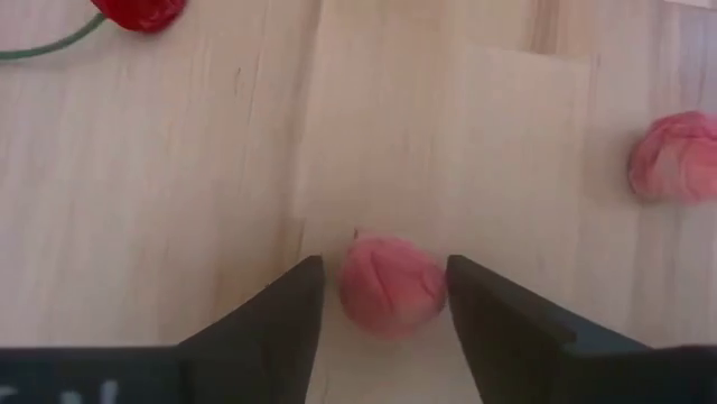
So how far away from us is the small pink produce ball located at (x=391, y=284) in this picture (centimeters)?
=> roughly 9.9 centimeters
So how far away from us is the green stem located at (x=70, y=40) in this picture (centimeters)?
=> roughly 11.2 centimeters
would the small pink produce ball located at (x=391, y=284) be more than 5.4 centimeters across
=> nope
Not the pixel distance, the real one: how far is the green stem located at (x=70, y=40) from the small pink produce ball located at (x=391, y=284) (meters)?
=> roughly 0.123 meters
